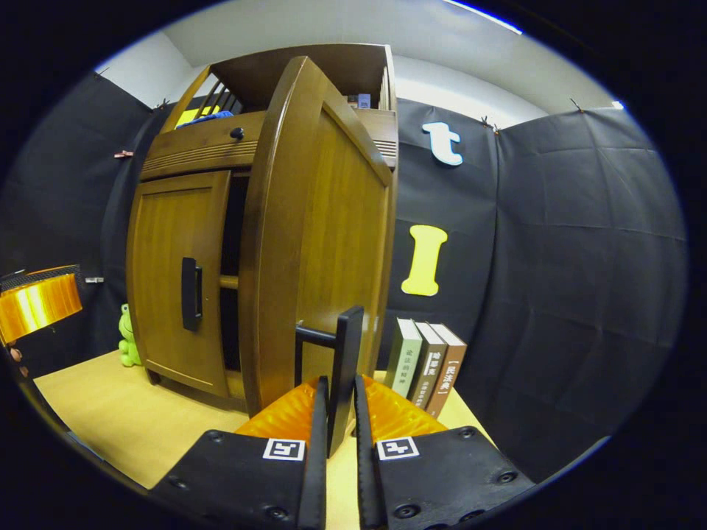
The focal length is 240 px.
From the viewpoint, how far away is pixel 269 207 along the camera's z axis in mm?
104

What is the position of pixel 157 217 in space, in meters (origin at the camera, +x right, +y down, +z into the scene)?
(-0.395, -0.114, 0.350)

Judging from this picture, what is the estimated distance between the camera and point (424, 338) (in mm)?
466

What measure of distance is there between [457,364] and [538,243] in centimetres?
65.3

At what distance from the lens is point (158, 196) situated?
347 mm

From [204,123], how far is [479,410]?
149.8 centimetres

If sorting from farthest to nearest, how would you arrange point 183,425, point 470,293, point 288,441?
1. point 470,293
2. point 183,425
3. point 288,441

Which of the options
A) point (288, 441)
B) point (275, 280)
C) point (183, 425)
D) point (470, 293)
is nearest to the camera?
point (288, 441)

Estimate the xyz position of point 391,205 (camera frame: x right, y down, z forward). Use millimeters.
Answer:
(58, -102, 342)

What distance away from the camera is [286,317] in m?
0.121

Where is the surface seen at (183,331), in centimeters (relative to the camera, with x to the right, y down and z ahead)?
(-34.4, 15.3, 37.0)

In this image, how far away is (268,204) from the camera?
0.103 metres

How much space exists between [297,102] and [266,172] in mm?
60

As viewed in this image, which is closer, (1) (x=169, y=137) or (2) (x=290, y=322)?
(2) (x=290, y=322)

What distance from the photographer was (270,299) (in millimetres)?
111

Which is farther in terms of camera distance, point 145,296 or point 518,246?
point 518,246

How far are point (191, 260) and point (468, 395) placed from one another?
1223 mm

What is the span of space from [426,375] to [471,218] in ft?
2.470

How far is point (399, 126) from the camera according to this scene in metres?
0.856

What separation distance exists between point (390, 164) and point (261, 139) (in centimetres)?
28.0

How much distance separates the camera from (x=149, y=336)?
0.371 meters

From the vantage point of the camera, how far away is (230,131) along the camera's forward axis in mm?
349

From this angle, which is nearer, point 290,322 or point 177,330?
point 290,322
